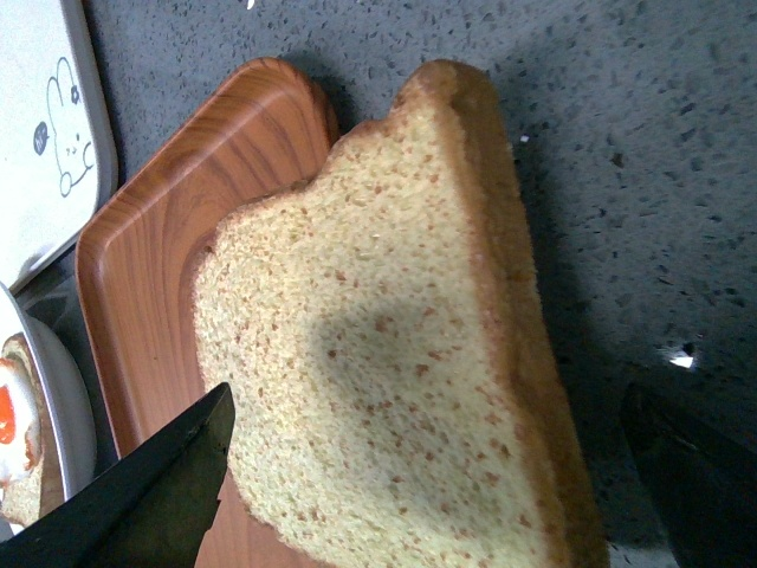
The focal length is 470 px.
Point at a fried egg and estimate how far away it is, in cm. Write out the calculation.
Position in the image: (19, 417)
Endpoints: (20, 363), (20, 479)
Size in pixels = 479 - 363 = 116 px
Physical size ≈ 8.0 cm
Distance from the camera = focal length × physical size / size in pixels = 470 × 8.0 / 116 = 32.4 cm
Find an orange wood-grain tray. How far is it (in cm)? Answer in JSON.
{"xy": [264, 133], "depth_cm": 16.4}
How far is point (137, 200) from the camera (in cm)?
22.6
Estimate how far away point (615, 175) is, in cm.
9.9
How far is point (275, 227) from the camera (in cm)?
12.4
